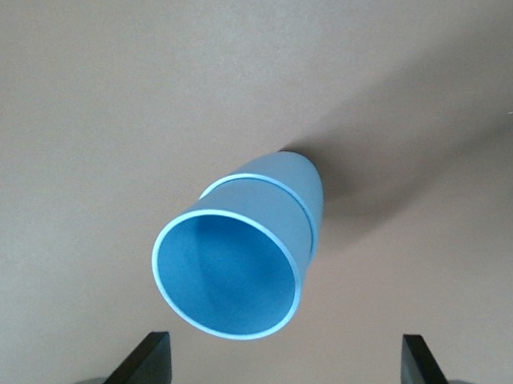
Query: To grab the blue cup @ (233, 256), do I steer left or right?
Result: left
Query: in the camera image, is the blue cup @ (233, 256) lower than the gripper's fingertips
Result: no
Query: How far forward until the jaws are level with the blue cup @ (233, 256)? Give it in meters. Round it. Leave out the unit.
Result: 0.09
